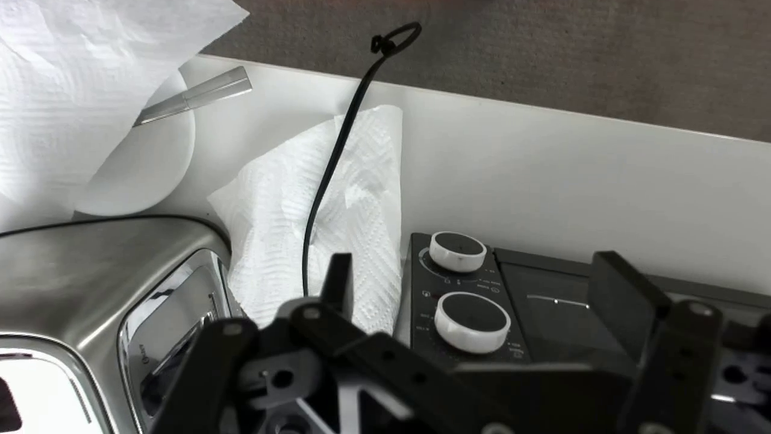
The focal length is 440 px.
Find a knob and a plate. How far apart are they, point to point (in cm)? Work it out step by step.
Knob: pixel (472, 321), depth ≈ 24.3 cm
Plate: pixel (140, 173), depth ≈ 38.1 cm
Gap across the image ≈ 27.7 cm
Depth gap = 38.1 - 24.3 = 13.8 cm
Straight-line distance = √(gap across the image² + depth gap²) = √(27.7² + 13.8²) = 30.9 cm
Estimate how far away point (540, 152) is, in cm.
38.5
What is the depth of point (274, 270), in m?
0.402
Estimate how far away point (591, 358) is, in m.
0.268
